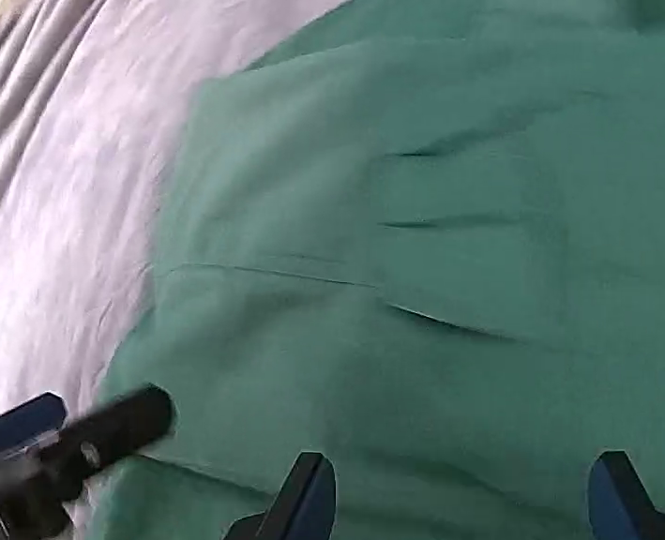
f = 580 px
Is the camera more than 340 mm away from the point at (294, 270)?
no

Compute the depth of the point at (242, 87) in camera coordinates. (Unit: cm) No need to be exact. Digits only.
32

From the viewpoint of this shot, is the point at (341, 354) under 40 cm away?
yes

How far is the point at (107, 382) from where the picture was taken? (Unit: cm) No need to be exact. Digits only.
29

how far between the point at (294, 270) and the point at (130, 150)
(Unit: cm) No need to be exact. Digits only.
29

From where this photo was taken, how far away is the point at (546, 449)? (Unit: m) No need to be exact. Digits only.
0.15

